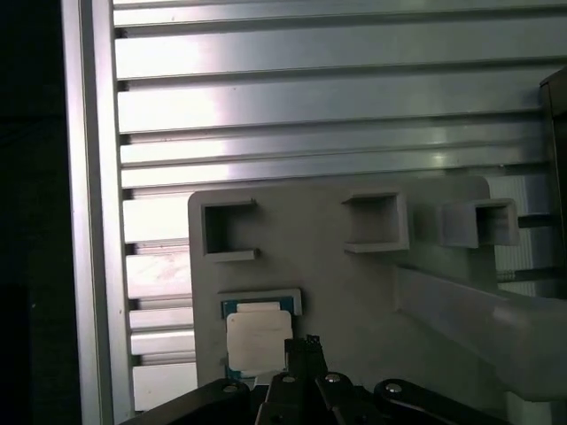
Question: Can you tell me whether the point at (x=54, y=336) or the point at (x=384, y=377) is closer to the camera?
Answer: point at (x=384, y=377)

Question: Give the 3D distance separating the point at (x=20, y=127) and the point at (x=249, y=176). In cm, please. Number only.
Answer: 115.4

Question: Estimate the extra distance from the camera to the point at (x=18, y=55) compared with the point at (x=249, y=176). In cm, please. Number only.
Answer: 80.9

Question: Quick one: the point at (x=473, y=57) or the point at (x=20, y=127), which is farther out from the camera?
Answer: point at (x=20, y=127)

